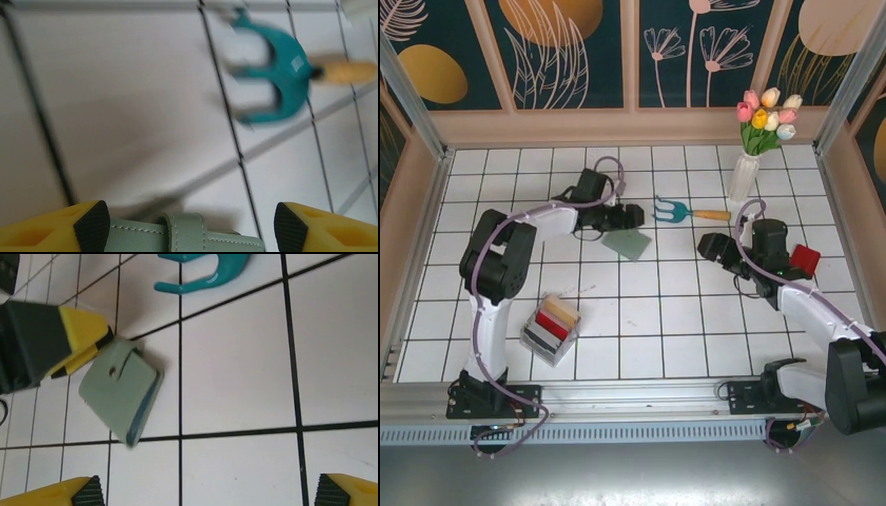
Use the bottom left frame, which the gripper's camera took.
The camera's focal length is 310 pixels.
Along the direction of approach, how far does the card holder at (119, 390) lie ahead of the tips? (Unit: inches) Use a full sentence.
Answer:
The forward distance from the fingertips along the gripper's pointing direction to the card holder at (119, 390) is 7.4 inches.
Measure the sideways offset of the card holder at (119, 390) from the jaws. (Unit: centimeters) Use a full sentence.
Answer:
The left-right offset of the card holder at (119, 390) with respect to the end effector is 8.0 centimeters left.
